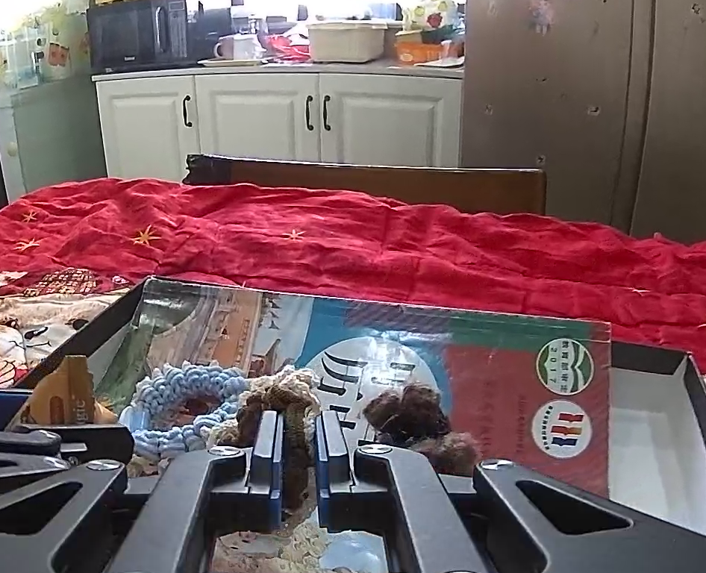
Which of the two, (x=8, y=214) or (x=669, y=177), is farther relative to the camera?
(x=669, y=177)

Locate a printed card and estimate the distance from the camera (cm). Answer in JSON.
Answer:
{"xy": [521, 388], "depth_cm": 25.4}

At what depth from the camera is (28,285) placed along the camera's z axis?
390 mm

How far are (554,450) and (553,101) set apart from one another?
1.12m

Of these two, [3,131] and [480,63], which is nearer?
[480,63]

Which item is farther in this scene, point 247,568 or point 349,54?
point 349,54

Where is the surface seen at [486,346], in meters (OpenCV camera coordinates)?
(0.066, 0.029, 0.268)

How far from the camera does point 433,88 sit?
5.132ft

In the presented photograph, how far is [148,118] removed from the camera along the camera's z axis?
183.8cm

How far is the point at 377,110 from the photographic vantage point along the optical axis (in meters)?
1.64

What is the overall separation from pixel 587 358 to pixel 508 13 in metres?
1.09

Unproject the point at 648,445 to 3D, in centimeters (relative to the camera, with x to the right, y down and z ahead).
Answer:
(15.2, 7.9, 24.6)

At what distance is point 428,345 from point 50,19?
2.10m

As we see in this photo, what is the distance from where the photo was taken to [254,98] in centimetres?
171.4

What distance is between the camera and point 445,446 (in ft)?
0.63

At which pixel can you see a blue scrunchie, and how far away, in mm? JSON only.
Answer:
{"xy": [185, 399], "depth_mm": 253}

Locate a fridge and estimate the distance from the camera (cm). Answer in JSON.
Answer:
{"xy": [640, 22], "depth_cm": 102.6}

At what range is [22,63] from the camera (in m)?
1.61

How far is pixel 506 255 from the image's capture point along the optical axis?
44.3 centimetres

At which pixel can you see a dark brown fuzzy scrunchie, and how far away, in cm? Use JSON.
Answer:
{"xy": [424, 418], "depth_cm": 20.9}

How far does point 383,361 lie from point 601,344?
0.363 feet
